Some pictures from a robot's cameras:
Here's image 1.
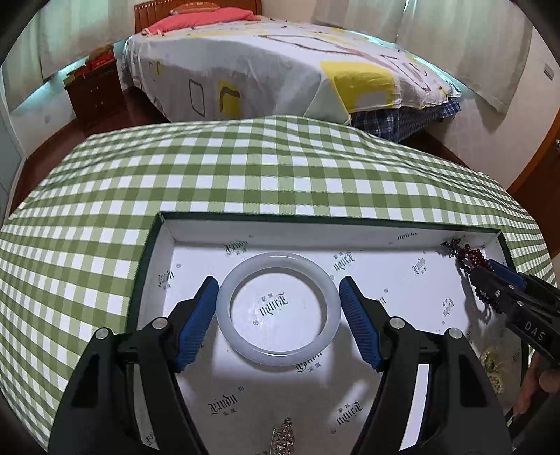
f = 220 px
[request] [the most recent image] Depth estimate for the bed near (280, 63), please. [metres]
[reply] 0.266 metres
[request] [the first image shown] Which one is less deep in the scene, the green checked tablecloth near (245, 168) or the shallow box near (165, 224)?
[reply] the shallow box
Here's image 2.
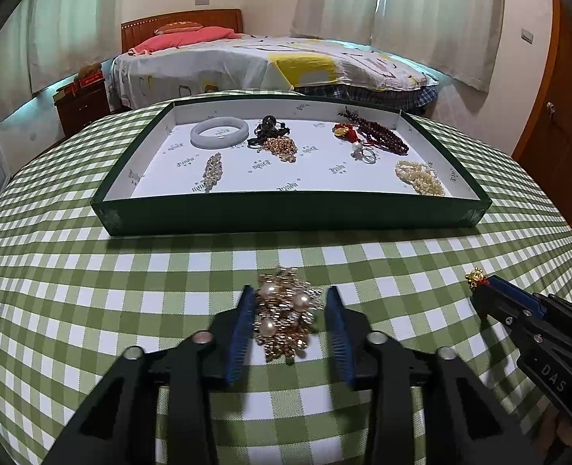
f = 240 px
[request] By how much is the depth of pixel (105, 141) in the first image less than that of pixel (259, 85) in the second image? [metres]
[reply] 0.197 metres
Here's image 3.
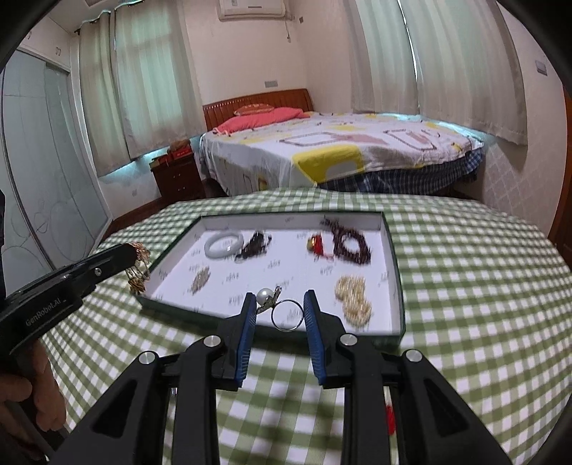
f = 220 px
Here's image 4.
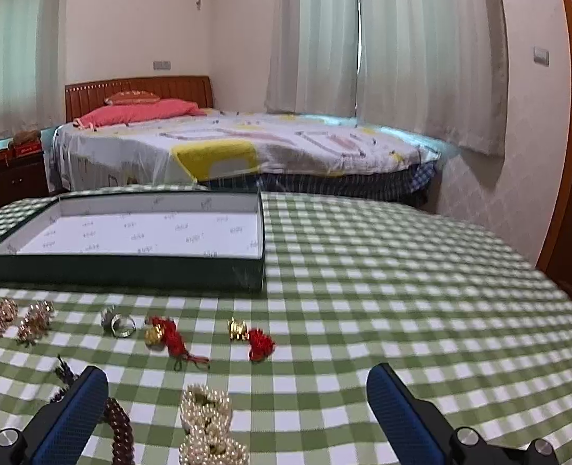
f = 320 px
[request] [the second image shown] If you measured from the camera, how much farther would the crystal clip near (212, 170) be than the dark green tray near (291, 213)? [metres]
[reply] 0.043 metres
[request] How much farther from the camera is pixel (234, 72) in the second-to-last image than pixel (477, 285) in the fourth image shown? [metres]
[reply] 1.597 metres
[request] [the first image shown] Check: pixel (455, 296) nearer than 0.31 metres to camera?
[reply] yes
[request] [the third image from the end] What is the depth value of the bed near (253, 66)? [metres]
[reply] 0.431 metres
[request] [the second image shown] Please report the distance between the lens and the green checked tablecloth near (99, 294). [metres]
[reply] 0.117 metres
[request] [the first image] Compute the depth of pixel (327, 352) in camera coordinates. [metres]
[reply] 0.115 metres
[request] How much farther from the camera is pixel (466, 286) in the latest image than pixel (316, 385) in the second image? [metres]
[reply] 0.233 metres
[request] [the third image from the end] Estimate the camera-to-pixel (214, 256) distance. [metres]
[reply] 0.146 metres
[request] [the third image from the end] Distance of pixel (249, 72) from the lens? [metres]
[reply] 0.445 metres
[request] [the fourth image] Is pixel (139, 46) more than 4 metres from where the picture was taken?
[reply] no
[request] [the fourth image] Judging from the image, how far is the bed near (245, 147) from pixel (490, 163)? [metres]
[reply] 1.331 metres
